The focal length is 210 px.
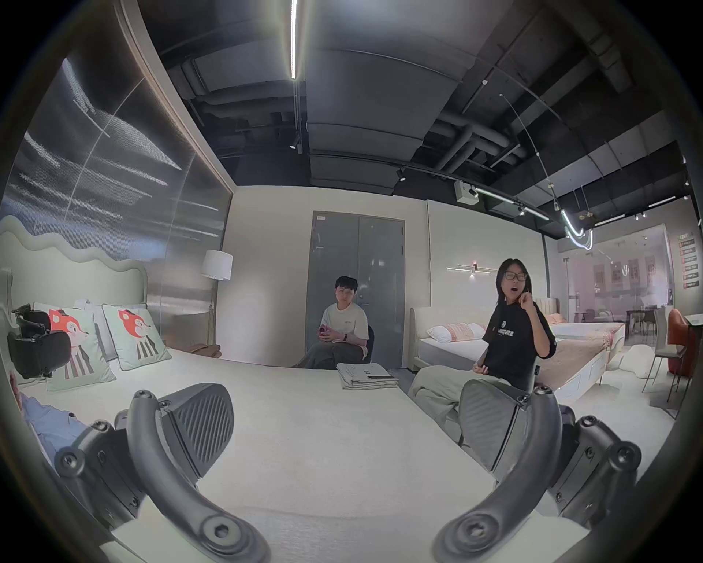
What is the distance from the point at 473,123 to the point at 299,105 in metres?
2.47

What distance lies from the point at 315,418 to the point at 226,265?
202.7cm

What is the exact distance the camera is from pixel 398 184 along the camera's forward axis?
10.807 feet

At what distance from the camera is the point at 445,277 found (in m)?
3.17

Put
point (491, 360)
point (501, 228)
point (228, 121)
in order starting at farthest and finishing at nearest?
point (501, 228), point (228, 121), point (491, 360)

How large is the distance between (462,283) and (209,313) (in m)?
3.94

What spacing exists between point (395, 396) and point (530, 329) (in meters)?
0.79

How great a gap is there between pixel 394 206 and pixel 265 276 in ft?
7.48

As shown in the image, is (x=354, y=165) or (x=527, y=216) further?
(x=527, y=216)

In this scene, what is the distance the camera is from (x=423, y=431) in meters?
0.57

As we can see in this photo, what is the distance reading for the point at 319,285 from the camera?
2.91 metres

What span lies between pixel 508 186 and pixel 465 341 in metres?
2.99

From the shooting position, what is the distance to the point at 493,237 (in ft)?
11.18

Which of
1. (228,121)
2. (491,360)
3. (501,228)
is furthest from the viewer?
(501,228)

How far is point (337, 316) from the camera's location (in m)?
1.89

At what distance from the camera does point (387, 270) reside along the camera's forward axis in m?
3.07

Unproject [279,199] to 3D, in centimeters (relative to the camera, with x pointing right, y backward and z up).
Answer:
(-112.2, -296.4, 128.8)

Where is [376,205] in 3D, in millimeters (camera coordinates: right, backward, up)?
(400, -3161, 1230)

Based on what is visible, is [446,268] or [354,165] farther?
[446,268]

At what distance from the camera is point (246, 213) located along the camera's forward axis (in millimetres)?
2871

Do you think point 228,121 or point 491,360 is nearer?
point 491,360

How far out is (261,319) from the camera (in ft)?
8.92

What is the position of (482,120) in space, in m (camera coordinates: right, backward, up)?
(2.217, -2.347, 2.751)
